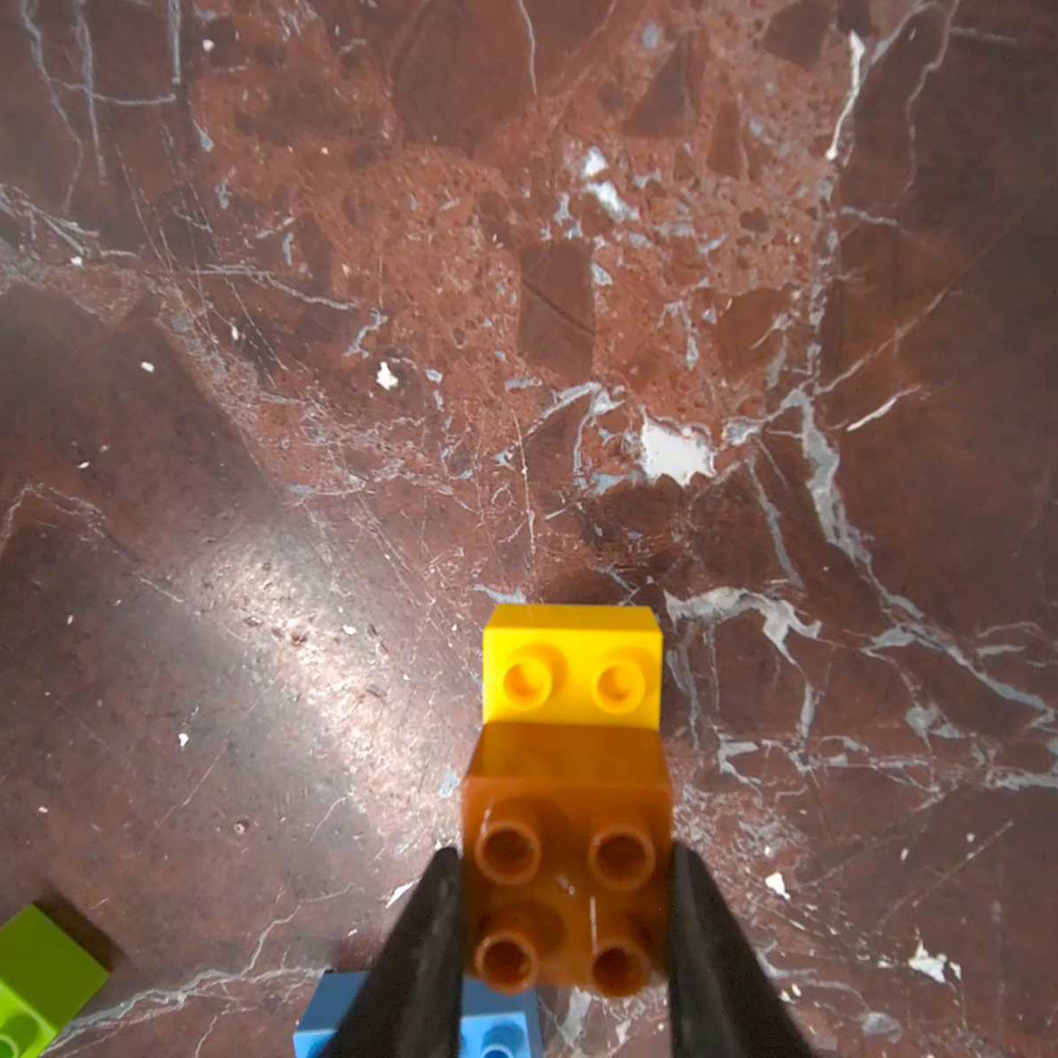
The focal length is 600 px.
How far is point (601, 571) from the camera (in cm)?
16.2
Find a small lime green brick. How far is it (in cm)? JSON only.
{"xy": [25, 982], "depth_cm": 16.5}
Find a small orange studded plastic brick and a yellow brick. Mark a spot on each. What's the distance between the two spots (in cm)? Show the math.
Small orange studded plastic brick: at (565, 791), depth ≈ 8.7 cm
Yellow brick: at (571, 666), depth ≈ 10.4 cm
Offset in the image plane ≈ 1.3 cm
Depth offset = 10.4 − 8.7 = 1.7 cm
Distance = √(offset in the image plane² + depth offset²) = √(1.3² + 1.7²) = 2.1 cm
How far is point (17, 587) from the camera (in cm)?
16.8
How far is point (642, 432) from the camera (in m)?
0.157
